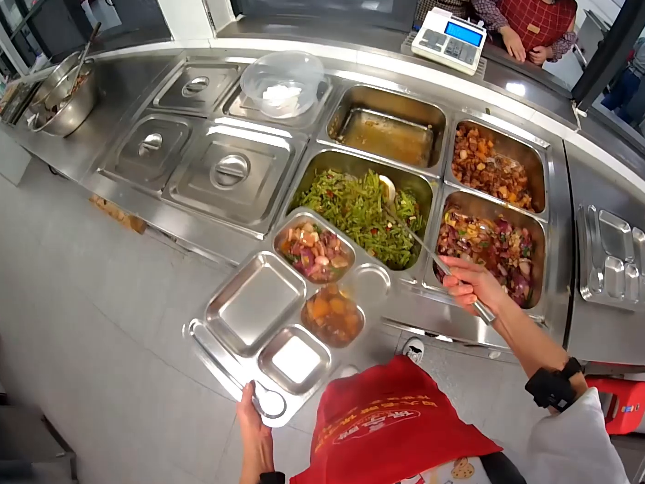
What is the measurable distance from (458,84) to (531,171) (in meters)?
0.372

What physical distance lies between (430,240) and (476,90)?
578mm

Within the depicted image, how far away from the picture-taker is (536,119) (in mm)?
691

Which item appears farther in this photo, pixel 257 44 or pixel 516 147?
pixel 257 44

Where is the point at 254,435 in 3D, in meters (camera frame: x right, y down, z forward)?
(-0.127, 0.351, 0.413)

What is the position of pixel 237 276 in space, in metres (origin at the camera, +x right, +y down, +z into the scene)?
(-0.173, 0.071, 0.556)

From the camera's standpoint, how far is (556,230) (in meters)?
0.571

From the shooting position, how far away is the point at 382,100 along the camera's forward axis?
0.758m

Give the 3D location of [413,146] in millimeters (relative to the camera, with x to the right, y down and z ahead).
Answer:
(270, -284, 775)

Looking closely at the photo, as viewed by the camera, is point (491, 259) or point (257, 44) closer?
point (491, 259)

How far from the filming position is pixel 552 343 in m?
0.285

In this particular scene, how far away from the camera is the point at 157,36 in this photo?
2.924 feet

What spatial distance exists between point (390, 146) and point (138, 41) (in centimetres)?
139.3

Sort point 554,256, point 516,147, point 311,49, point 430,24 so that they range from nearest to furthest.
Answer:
point 554,256, point 430,24, point 516,147, point 311,49

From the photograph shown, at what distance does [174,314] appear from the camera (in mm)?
1481

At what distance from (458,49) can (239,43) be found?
0.797 m

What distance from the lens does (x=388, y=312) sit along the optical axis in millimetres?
536

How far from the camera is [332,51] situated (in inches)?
30.84

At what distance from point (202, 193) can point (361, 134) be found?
480 mm

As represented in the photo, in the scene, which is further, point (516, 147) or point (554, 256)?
point (516, 147)

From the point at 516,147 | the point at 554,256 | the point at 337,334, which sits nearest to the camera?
the point at 337,334

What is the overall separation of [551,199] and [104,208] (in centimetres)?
223.8

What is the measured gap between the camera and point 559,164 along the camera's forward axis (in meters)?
0.631
